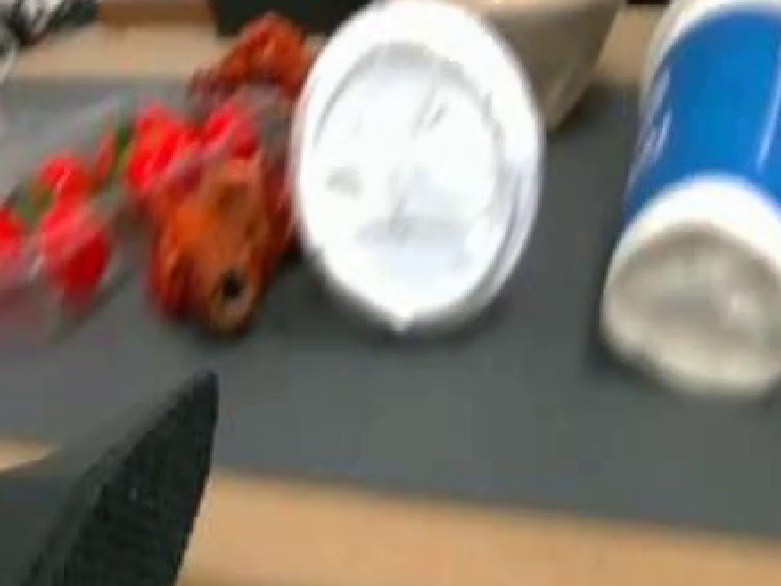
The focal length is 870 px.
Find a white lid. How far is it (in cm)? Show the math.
Pixel: (418, 139)
Opposite edges: (291, 155), (538, 173)
Span in pixels = sqrt((538 - 291)^2 + (173 - 155)^2) = 248 px
True span ≈ 8.6 cm
Distance from the camera = focal length * true span / span in pixels = 870 * 8.6 / 248 = 30.2 cm
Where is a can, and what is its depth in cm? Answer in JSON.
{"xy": [756, 81], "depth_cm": 28.9}
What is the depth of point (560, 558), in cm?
22.1
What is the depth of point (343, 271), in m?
0.305
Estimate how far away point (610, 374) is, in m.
0.289
